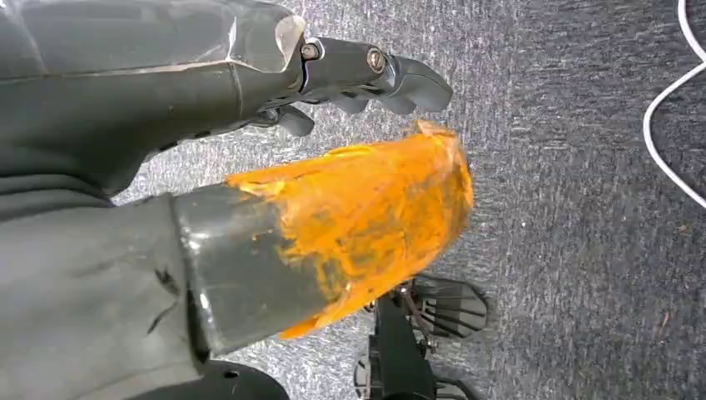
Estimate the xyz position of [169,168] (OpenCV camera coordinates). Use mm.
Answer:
(-454, -83, 895)

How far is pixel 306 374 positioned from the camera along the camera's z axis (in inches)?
28.10

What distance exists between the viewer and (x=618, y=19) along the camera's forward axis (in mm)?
460

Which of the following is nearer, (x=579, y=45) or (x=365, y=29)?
(x=579, y=45)

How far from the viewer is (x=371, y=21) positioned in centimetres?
61.6

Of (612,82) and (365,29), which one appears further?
(365,29)

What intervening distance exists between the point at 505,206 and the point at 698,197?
21.6 centimetres

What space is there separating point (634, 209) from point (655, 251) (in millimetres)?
57

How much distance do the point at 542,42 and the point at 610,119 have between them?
13.9 cm

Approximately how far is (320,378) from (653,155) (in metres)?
0.647

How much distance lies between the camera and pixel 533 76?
506mm

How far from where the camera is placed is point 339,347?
0.677m

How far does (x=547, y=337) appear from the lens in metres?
0.512

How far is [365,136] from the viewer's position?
2.072 feet

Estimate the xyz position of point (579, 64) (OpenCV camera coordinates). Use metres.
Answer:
(0.306, -0.184, 0.481)

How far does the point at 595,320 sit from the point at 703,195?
19.9 centimetres

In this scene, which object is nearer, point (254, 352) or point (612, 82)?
point (612, 82)

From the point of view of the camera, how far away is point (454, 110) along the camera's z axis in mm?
561

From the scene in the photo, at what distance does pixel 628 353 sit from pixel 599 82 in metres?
0.358

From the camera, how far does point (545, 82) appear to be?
1.639 feet

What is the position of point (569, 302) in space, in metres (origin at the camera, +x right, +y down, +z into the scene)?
(0.300, 0.140, 0.497)
